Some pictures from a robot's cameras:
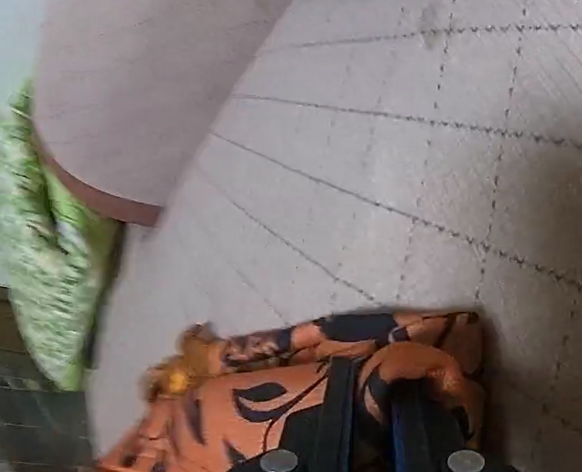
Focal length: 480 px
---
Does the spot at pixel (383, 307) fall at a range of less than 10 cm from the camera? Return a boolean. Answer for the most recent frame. false
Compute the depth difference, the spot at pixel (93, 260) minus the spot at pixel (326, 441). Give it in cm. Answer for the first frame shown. approx. 52.4 cm
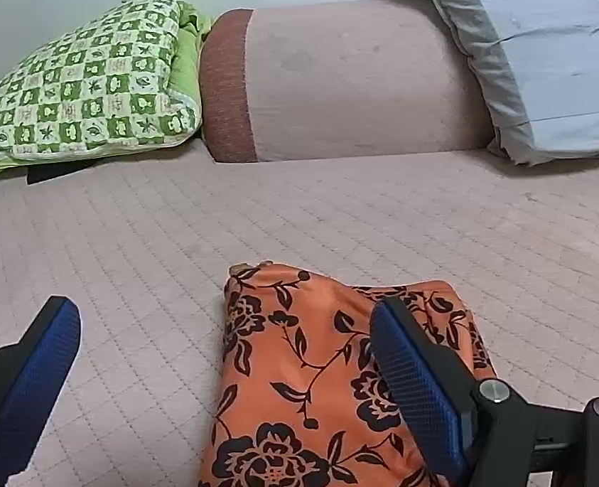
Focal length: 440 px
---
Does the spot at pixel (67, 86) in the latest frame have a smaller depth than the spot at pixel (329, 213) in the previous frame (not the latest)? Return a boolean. false
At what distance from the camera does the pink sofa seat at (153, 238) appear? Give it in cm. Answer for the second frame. approx. 59.0 cm
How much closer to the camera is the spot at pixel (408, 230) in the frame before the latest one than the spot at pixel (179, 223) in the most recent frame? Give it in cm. 43.2 cm
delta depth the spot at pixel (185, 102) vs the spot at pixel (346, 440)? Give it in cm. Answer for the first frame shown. approx. 34.1 cm
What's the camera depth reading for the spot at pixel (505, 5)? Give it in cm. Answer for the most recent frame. approx. 58.4 cm
